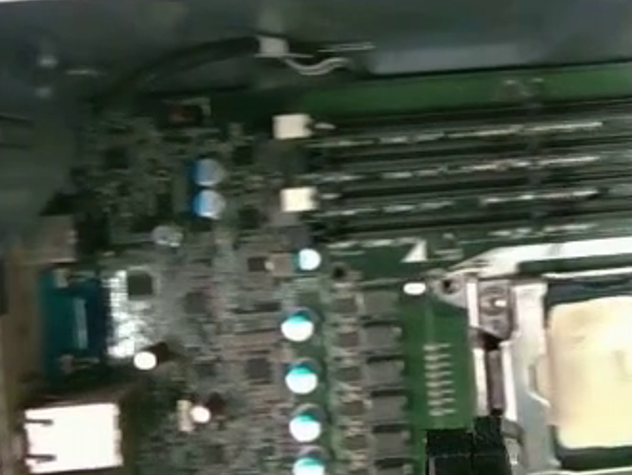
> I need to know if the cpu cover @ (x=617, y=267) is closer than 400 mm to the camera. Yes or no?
yes
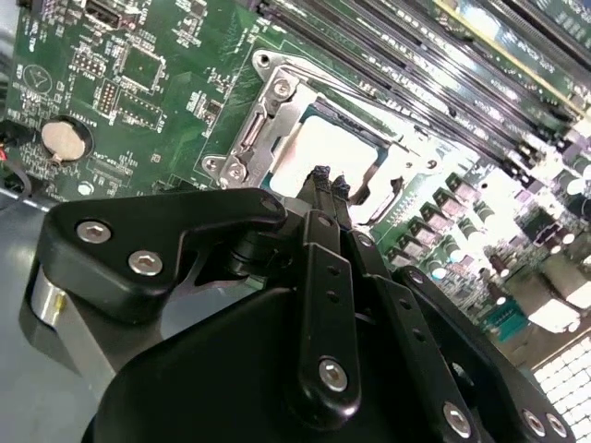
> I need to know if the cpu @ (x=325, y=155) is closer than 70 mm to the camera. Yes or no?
no
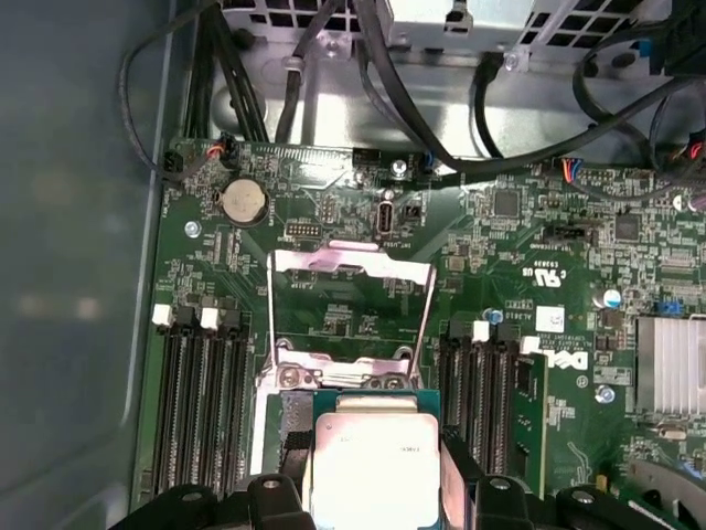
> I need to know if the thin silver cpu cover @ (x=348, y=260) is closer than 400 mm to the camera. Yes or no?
yes
